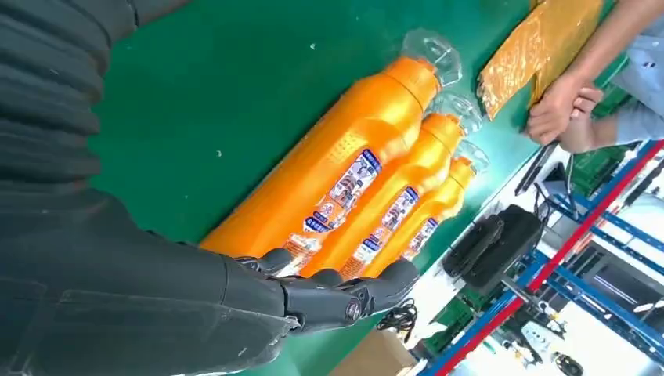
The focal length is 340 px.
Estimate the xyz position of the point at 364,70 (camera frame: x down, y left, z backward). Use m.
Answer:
(-0.109, -0.029, -0.306)

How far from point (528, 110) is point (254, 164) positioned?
0.54 meters

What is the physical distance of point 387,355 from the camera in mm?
785

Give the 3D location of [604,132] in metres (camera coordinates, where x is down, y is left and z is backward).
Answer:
(-0.136, -0.643, -0.792)

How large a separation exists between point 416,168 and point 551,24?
0.30 meters

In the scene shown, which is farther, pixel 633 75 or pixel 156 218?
pixel 633 75

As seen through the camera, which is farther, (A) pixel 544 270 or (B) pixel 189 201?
(A) pixel 544 270

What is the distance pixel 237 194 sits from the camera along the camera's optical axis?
0.30 meters

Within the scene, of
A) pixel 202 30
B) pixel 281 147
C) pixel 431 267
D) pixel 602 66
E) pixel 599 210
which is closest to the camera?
pixel 202 30

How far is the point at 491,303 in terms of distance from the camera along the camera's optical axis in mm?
2203

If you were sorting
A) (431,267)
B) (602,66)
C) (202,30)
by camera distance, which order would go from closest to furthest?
(202,30) → (602,66) → (431,267)

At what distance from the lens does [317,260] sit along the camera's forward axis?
1.184ft

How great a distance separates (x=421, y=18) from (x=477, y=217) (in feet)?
1.95

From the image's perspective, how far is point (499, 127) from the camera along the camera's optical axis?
0.57m

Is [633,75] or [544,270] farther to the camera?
[544,270]

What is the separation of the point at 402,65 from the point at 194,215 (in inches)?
8.46

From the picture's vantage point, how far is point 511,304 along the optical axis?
6.873 feet

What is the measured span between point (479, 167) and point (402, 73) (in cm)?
25.1

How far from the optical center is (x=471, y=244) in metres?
0.80

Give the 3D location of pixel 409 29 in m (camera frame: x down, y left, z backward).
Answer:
(-0.148, -0.071, -0.310)

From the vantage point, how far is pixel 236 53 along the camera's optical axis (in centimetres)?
22.5

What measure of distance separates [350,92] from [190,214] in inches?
6.53

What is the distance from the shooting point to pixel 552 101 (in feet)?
1.86
